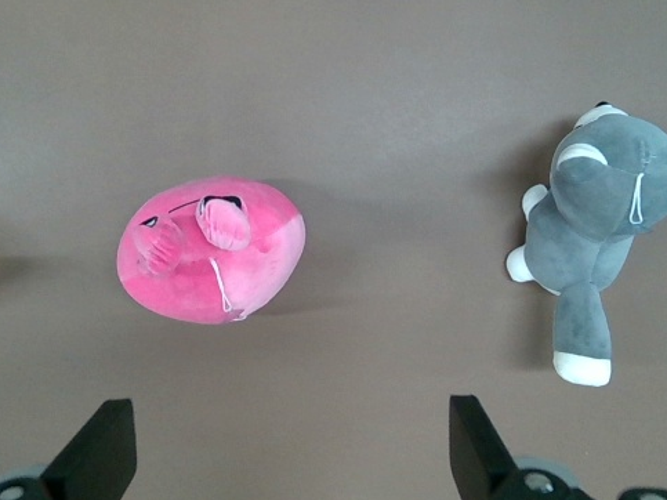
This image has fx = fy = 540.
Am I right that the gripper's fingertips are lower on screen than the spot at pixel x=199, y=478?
No
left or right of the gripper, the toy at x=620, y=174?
Right
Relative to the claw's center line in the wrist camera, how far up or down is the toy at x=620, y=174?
Up: 0.057 m
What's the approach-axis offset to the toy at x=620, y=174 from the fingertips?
0.301 m
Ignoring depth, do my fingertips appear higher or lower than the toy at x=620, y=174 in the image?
Lower
